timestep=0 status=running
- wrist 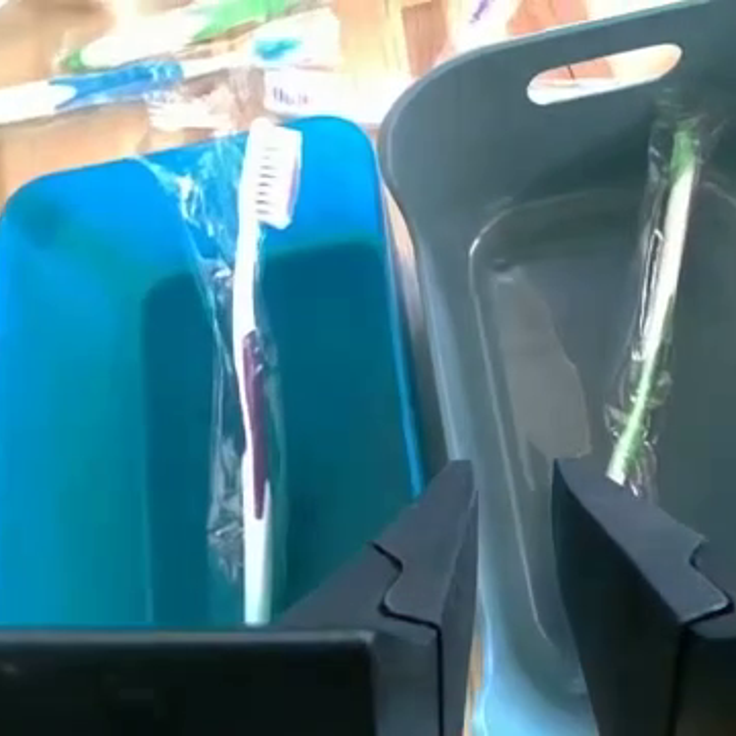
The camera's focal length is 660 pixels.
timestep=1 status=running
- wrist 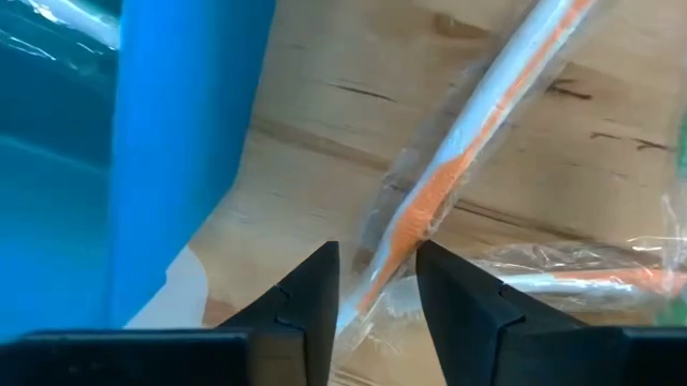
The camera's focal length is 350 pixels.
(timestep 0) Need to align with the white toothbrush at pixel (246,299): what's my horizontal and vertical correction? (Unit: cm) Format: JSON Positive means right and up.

{"right_cm": -7.9, "up_cm": 0.2}

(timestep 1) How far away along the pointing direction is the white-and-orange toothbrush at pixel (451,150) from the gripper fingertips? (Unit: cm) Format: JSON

{"estimate_cm": 0.6}

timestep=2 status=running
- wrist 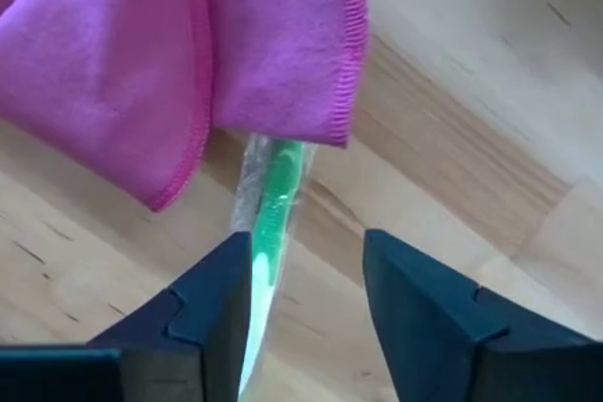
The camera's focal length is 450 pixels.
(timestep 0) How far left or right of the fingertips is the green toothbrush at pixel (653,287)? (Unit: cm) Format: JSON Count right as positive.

{"right_cm": 5.3}

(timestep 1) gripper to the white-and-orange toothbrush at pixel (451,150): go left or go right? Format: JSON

{"estimate": "right"}

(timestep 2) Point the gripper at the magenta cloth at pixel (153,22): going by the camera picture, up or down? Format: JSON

{"estimate": "up"}

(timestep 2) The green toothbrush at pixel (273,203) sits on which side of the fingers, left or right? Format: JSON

{"estimate": "left"}

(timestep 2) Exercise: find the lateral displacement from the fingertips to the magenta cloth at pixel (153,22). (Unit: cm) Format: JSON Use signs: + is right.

{"right_cm": -4.8}

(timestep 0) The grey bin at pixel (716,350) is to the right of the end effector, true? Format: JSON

{"estimate": true}

